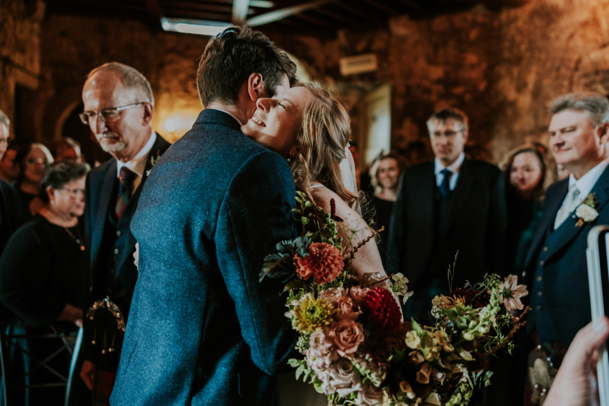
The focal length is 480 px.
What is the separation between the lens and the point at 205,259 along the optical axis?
1.17m

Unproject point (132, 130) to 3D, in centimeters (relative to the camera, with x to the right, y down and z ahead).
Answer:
(-83, -35, 230)

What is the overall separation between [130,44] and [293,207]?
8.08m

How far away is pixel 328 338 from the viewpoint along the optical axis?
40.6 inches

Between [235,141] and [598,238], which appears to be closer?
[598,238]

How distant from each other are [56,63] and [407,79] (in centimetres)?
574

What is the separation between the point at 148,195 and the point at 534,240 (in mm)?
2451

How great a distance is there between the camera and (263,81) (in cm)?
147

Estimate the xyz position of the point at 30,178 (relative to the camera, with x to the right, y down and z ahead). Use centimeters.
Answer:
(-226, -20, 392)

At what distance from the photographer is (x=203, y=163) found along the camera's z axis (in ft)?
3.83

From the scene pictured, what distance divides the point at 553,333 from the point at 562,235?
54 centimetres

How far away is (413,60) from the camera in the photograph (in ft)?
24.6

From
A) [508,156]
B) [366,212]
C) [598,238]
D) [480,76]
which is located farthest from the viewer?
[480,76]

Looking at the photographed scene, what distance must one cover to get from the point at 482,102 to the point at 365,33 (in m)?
2.44

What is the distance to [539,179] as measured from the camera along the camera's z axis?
12.0 ft

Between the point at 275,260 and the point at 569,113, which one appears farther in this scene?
the point at 569,113

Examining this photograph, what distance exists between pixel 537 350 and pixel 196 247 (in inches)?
79.0

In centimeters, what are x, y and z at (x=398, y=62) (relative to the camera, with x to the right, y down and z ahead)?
(152, -226, 768)

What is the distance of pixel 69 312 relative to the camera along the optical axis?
2660 millimetres

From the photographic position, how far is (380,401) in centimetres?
109

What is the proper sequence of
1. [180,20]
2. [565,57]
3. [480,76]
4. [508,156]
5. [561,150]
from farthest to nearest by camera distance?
[180,20] > [480,76] > [565,57] > [508,156] > [561,150]

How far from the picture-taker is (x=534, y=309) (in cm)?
278

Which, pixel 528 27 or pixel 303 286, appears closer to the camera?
pixel 303 286
